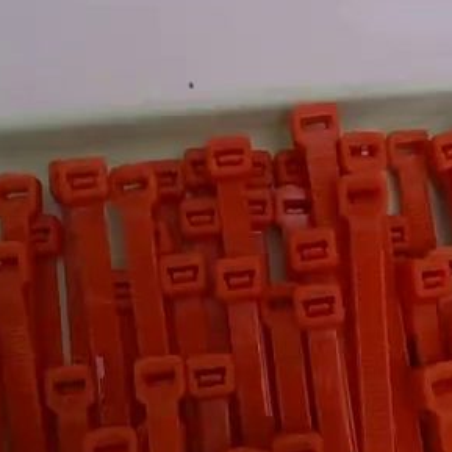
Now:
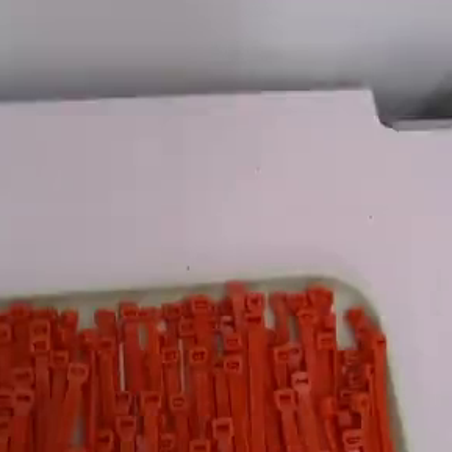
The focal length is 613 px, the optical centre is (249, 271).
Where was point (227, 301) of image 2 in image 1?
[294, 151]
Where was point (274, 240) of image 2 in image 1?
[383, 19]
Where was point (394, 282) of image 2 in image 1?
out of view
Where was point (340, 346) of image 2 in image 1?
out of view
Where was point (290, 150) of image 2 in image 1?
out of view
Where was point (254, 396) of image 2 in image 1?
[369, 380]
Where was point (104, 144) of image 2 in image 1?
out of view
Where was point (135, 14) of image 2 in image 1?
out of view
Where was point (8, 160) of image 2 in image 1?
out of view
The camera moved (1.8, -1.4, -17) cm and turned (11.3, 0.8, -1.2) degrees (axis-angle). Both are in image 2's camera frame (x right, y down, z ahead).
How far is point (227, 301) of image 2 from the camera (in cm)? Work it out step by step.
Same point in image 1: (294, 151)
Lens distortion: small
Corrected for the turn = (294, 151) rotated by (-11.3, -0.8, 1.2) degrees = (286, 274)
Shift in x = 286 - 227 = 59 px
Pixels from centre = 286 - 249 = 37 px
Depth = (focal length * move right - pixels from centre * move ahead) / shift = (613 * 1.8 - 37 * (-17)) / 59 = (1103.4 - (-629)) / 59 = 1732.4 / 59 = 29.4 cm
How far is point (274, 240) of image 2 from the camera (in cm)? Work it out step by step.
Same point in image 1: (383, 19)
Lens distortion: small
Corrected for the turn = (383, 19) rotated by (-11.3, -0.8, 1.2) degrees = (370, 154)
Shift in x = 370 - 274 = 96 px
Pixels from centre = 370 - 249 = 121 px
Depth = (focal length * move right - pixels from centre * move ahead) / shift = (613 * 1.8 - 121 * (-17)) / 96 = (1103.4 - (-2057)) / 96 = 3160.4 / 96 = 32.9 cm
